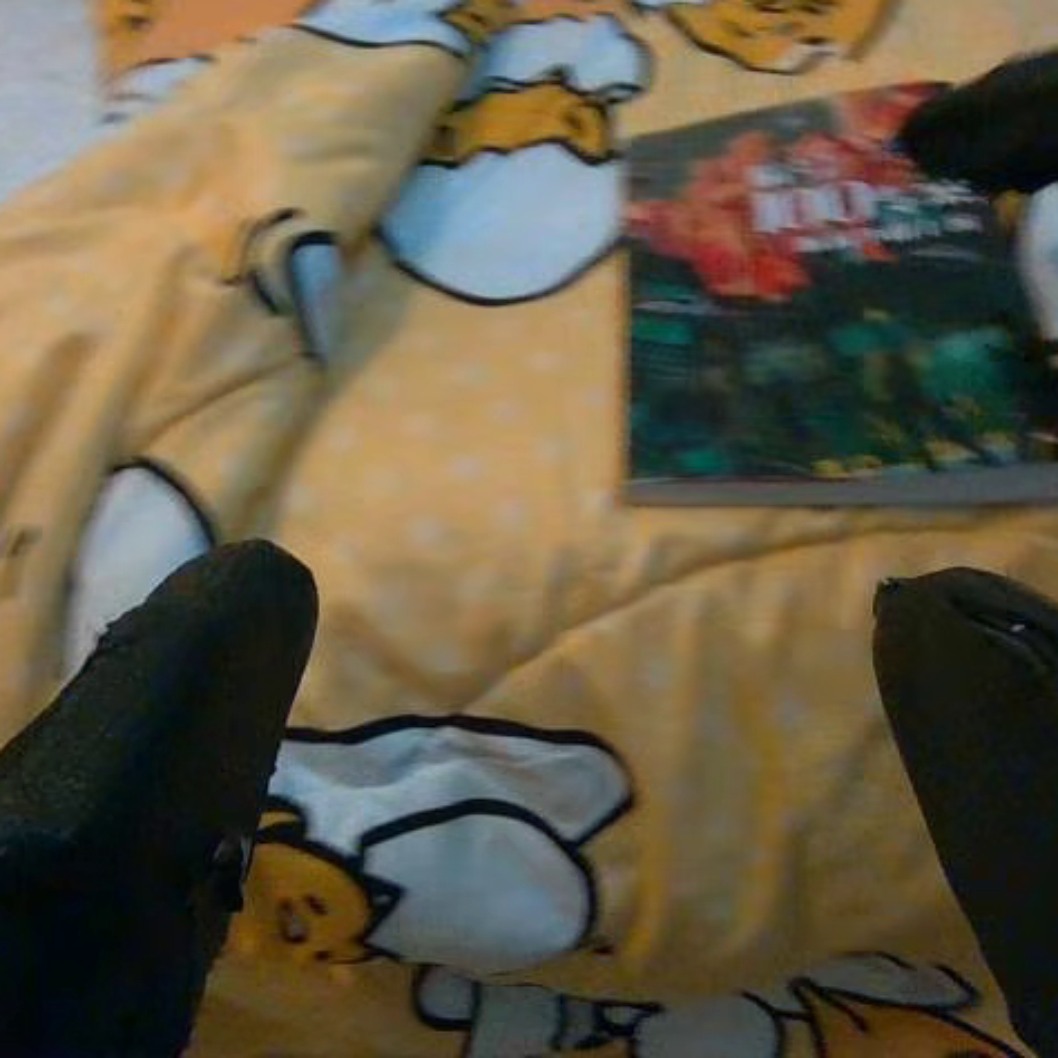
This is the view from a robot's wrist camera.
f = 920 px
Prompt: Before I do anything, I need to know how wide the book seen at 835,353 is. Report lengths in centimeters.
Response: Side to side, the width of the book seen at 835,353 is about 13.8 centimeters.

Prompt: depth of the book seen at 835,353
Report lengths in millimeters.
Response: The book seen at 835,353 lies at roughly 317 millimeters from the camera.

